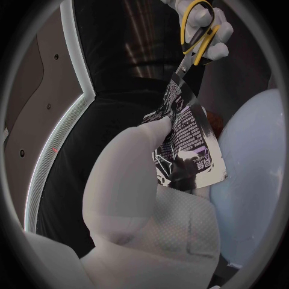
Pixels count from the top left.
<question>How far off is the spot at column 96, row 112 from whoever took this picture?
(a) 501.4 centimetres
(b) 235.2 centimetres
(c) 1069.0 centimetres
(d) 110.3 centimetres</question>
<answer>d</answer>
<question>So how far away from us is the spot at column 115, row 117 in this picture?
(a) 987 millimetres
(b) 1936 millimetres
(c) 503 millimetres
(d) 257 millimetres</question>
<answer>a</answer>
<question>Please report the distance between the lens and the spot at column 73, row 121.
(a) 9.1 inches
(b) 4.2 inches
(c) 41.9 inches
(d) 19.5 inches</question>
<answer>c</answer>
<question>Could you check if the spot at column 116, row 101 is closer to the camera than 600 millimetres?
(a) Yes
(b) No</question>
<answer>b</answer>
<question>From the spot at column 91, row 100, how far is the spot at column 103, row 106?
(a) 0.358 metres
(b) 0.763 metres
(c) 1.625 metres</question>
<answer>a</answer>
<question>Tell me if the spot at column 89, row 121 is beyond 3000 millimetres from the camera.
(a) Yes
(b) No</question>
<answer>b</answer>
